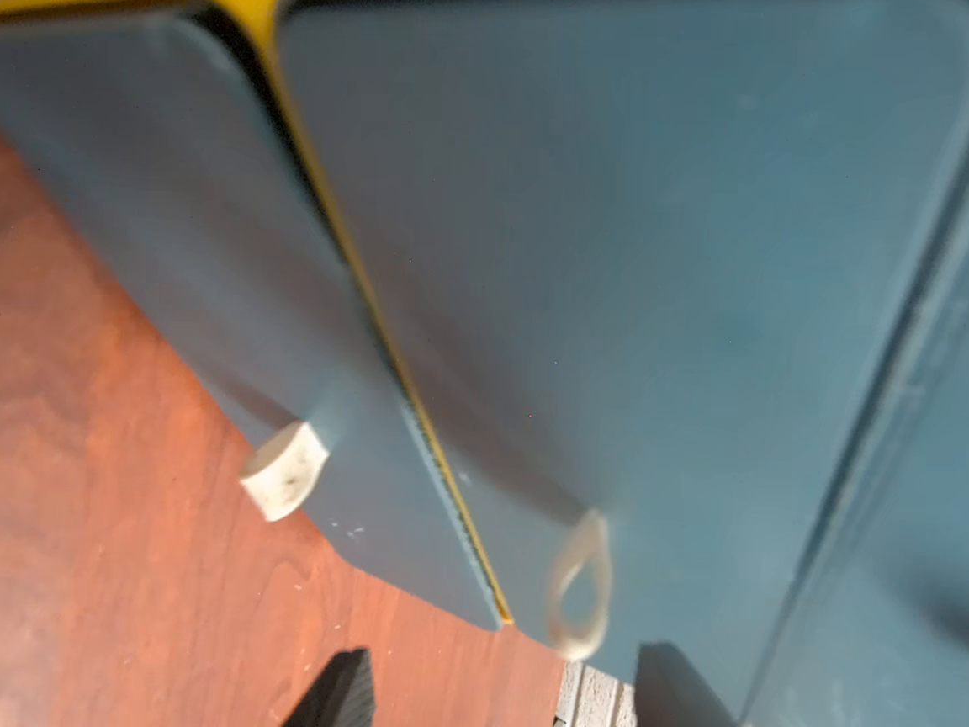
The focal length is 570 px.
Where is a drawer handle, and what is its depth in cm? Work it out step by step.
Position in the image: (575, 639)
Endpoints: (574, 661), (585, 513)
Size in pixels = √((585 - 574)² + (661 - 513)²) = 148 px
True size ≈ 2.7 cm
Depth = focal length × true size / size in pixels = 570 × 2.7 / 148 = 10.4 cm
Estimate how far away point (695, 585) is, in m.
0.108
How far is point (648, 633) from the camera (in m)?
0.130
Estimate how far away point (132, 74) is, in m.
0.078
